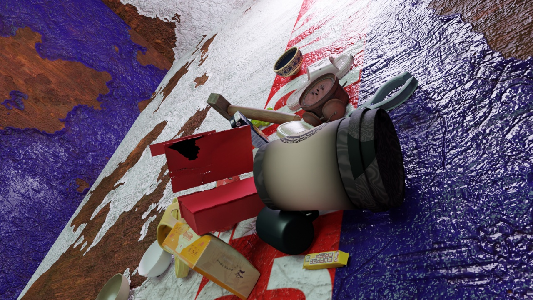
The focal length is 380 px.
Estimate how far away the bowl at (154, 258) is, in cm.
110.4
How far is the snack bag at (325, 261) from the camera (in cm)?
67.0
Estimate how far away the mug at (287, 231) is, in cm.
75.4
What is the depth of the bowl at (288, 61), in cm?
131.1
